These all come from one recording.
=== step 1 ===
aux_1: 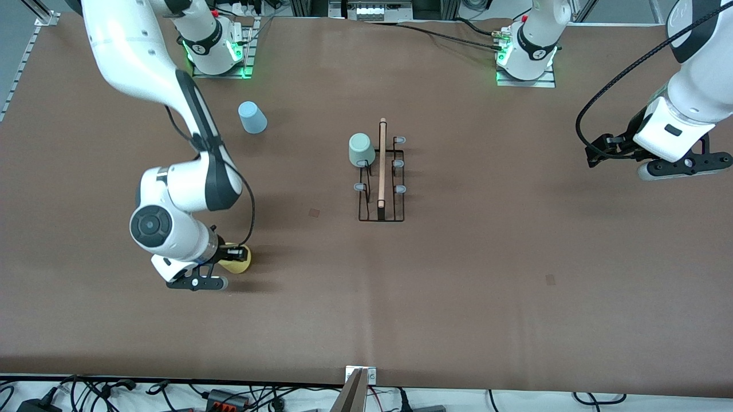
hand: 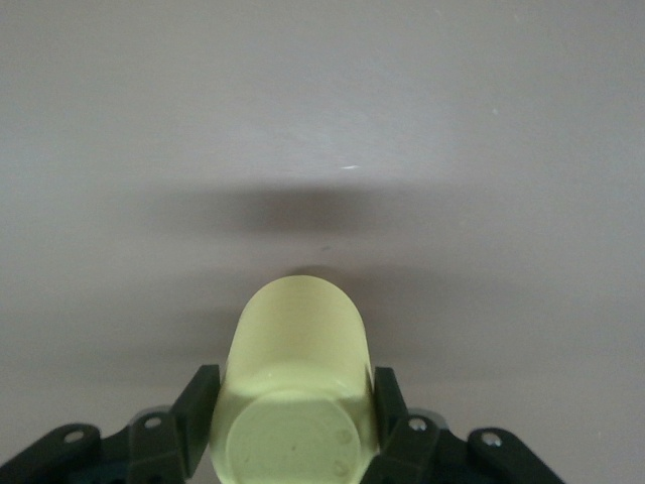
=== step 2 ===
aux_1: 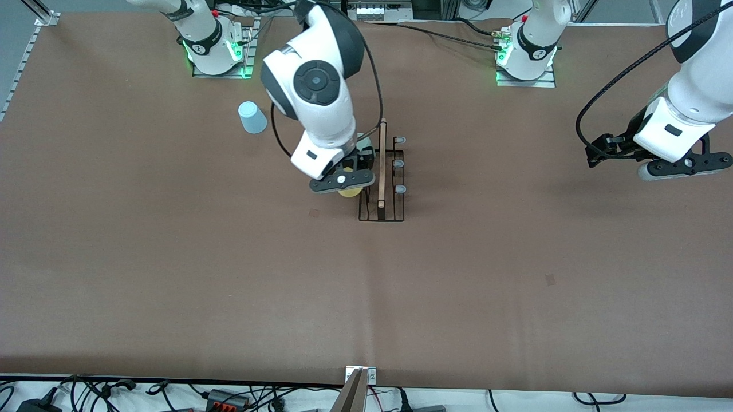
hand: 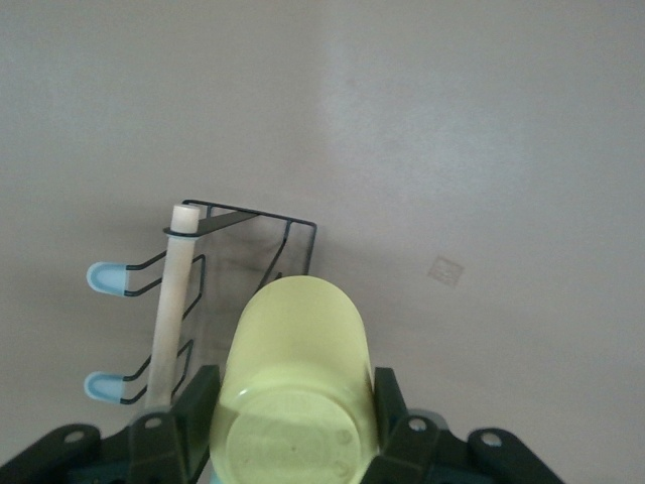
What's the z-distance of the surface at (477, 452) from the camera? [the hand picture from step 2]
10.0 centimeters
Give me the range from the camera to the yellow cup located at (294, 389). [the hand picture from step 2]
12.0 centimeters
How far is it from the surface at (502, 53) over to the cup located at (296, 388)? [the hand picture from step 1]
22.7 centimeters
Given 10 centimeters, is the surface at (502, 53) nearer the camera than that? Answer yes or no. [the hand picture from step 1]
no
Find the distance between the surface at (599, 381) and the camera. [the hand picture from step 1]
26.5 centimeters
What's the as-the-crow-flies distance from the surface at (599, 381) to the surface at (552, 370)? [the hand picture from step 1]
3.4 centimeters
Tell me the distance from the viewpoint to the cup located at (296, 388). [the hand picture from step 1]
12.1 centimeters
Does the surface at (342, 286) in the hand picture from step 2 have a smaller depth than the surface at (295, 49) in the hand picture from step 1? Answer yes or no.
no
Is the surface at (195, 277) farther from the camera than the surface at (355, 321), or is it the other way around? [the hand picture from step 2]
the surface at (195, 277)
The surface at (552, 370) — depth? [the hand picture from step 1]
26.3 centimeters
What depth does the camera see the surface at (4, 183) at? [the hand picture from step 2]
39.2 centimeters
